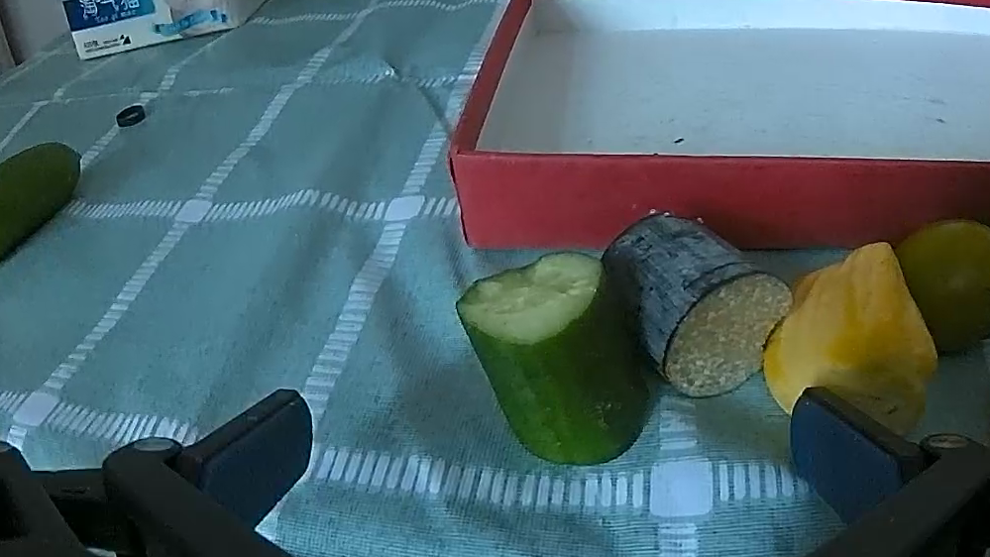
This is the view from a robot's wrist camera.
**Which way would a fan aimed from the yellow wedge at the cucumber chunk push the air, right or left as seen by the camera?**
Left.

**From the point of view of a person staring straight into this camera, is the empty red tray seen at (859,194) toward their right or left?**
Left.

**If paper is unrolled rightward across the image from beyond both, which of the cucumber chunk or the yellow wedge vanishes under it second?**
The yellow wedge.

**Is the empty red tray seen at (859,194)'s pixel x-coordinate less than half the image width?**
No.

